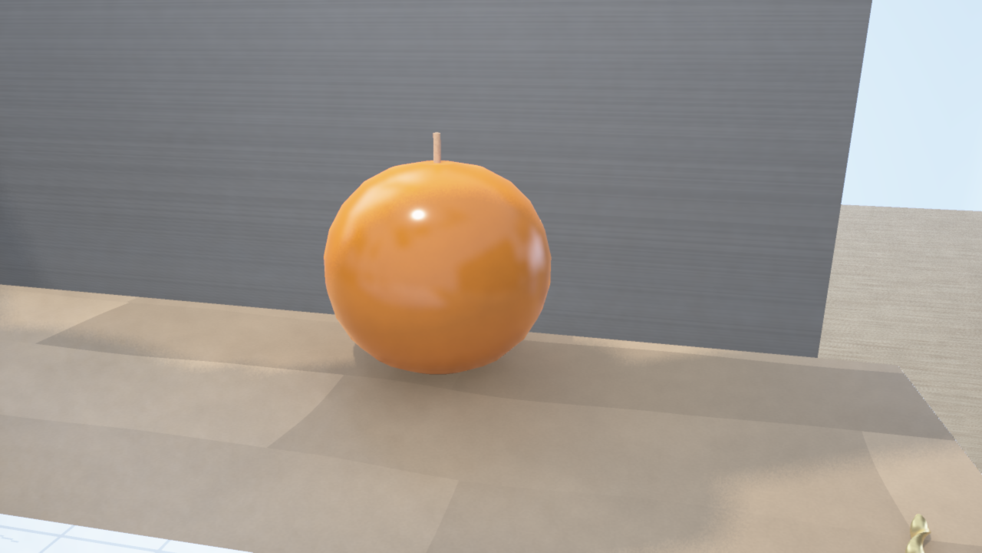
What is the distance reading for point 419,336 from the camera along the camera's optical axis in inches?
8.88

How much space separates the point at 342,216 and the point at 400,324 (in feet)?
0.143

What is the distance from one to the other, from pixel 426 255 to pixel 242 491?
8.4cm

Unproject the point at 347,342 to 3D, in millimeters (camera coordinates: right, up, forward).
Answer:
(-58, -27, 287)

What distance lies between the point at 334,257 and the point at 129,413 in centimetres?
8.2

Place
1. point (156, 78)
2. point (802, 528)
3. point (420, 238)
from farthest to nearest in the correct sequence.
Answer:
point (156, 78)
point (420, 238)
point (802, 528)

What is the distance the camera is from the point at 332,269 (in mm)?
236

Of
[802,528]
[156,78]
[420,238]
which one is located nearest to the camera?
[802,528]

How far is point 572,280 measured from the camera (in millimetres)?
461

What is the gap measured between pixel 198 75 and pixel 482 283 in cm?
34.9

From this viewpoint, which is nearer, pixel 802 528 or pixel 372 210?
pixel 802 528

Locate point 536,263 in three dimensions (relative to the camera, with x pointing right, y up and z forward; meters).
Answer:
(0.015, 0.004, 0.238)

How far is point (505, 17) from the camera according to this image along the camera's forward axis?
1.390 feet

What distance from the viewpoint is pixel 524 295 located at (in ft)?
0.768

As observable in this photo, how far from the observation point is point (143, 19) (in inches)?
18.73

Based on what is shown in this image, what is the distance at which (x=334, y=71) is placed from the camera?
0.457 metres

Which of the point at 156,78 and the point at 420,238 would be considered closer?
the point at 420,238

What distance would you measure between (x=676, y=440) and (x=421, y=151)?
0.294 m

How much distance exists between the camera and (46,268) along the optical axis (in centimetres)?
55.3

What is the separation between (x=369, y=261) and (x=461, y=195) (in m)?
0.036

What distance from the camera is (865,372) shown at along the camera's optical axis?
263 millimetres

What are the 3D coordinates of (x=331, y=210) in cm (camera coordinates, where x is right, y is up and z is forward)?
(-10.8, 4.5, 48.5)
